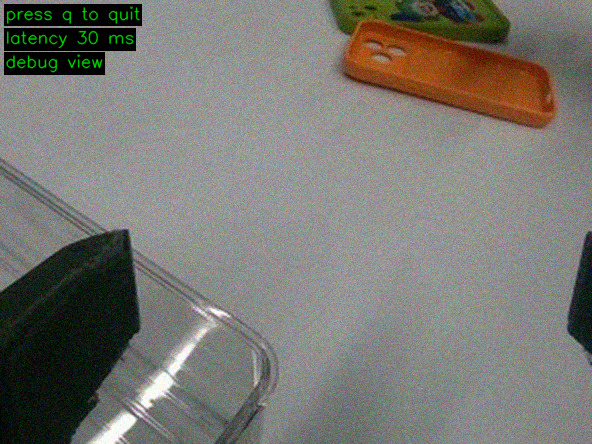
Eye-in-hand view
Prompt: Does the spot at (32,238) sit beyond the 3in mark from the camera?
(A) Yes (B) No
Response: A

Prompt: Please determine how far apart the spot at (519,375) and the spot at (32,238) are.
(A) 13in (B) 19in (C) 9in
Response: C

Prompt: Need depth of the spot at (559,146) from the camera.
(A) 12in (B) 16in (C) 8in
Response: A

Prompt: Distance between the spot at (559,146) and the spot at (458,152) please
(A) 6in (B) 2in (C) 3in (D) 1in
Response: C

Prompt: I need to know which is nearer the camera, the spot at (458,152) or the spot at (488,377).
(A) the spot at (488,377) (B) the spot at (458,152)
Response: A

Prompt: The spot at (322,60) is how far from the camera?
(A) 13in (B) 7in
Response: A

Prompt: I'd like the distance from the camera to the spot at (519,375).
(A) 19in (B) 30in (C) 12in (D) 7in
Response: D

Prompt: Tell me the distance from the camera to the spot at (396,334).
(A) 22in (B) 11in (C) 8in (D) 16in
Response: C

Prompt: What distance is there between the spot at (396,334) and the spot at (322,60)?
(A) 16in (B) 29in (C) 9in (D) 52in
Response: C

